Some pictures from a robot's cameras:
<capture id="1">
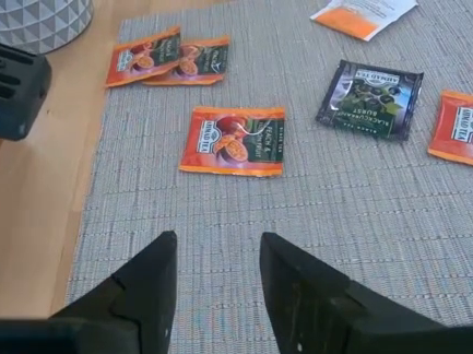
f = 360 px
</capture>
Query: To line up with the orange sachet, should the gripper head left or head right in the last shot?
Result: left
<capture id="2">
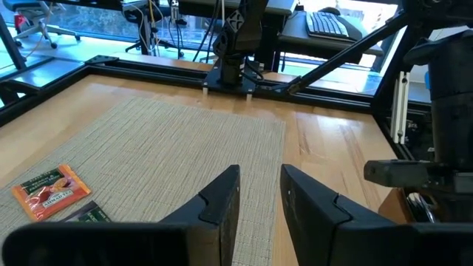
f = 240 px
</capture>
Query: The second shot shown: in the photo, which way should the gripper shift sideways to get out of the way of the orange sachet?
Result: right
